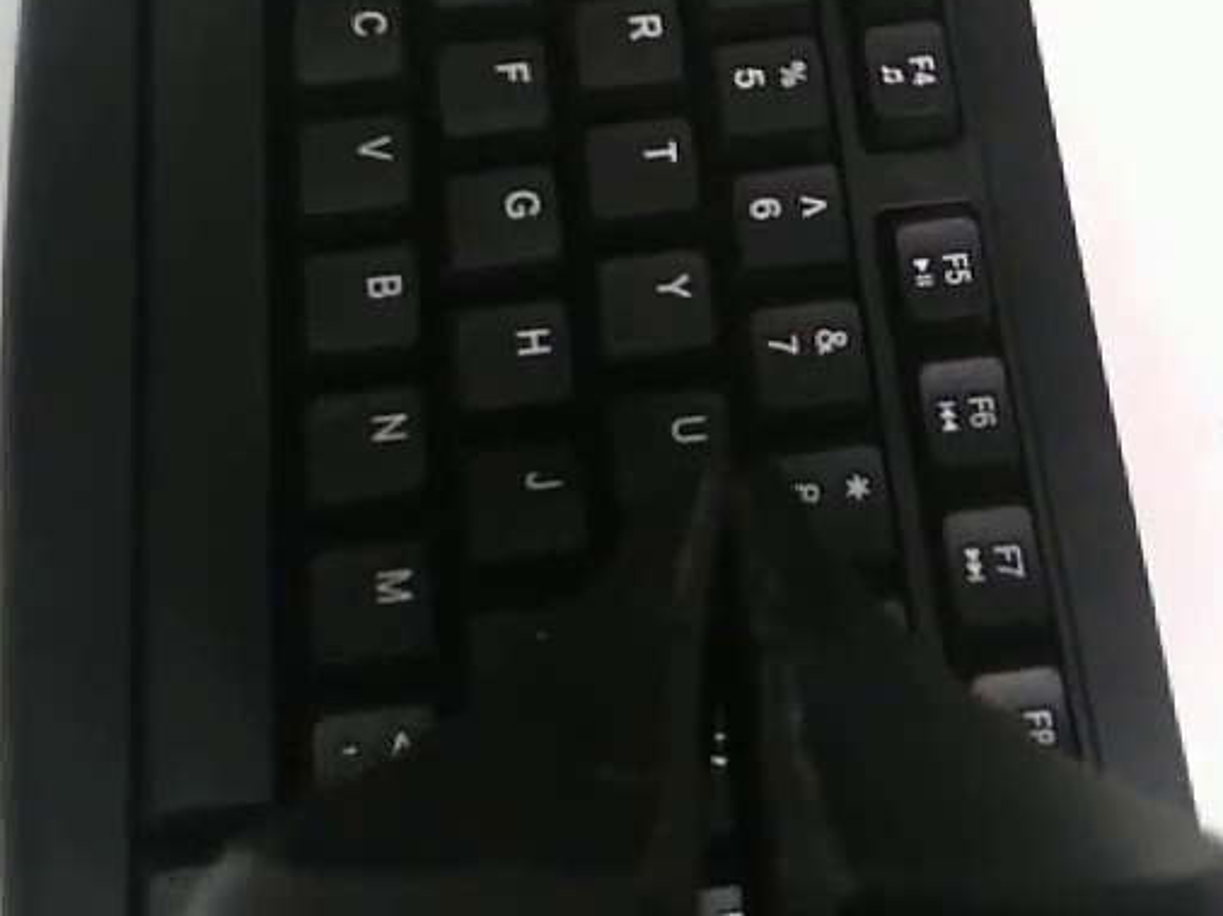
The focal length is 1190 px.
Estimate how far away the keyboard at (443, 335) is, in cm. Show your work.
True size ≈ 14.2 cm
Edge pixels: (6, 335), (1093, 335)
Size in the image = 1093 - 6 = 1087 px
Distance from the camera = focal length × true size / size in the image = 1190 × 14.2 / 1087 = 15.5 cm
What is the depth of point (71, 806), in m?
0.141
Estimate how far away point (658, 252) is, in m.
0.157
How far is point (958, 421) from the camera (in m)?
0.150
